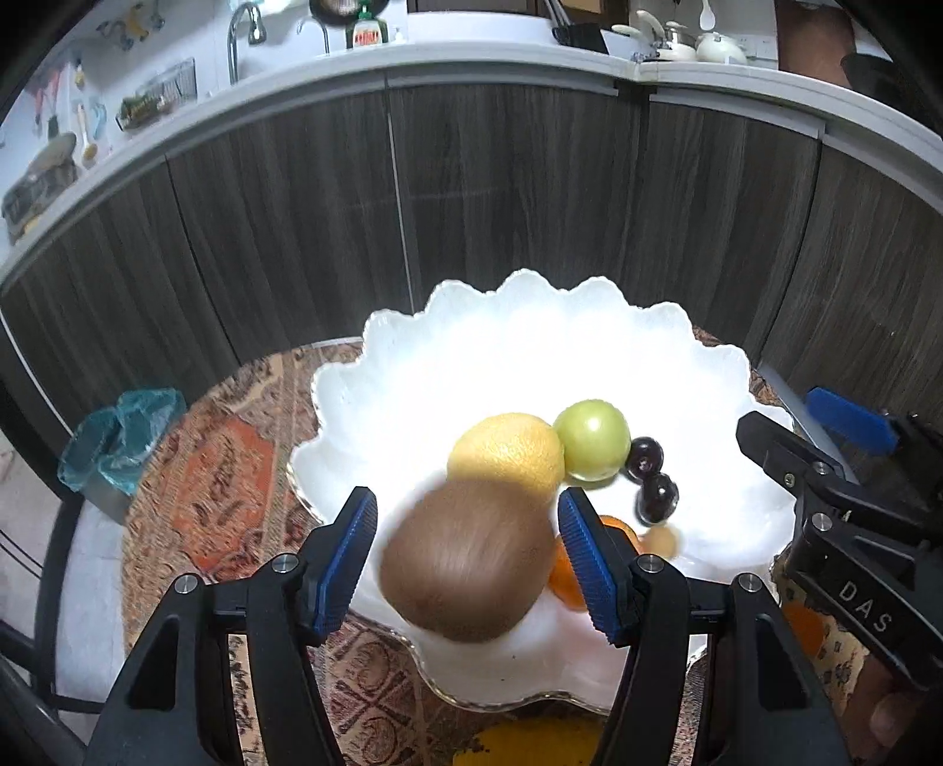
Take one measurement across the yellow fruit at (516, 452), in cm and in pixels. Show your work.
Actual size ≈ 5.5 cm
Edges: (458, 439), (564, 463)
Apparent size = √((564 − 458)² + (463 − 439)²) = 109 px
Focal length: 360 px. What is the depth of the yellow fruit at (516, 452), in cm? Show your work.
Depth = focal length × actual size ÷ apparent size = 360 × 5.5 ÷ 109 = 18.2 cm
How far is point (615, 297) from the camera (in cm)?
25.8
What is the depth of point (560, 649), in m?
0.13
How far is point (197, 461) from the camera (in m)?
0.23
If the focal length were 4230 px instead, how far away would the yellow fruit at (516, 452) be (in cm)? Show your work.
Depth = focal length × actual size ÷ apparent size = 4230 × 5.5 ÷ 109 = 213.4 cm
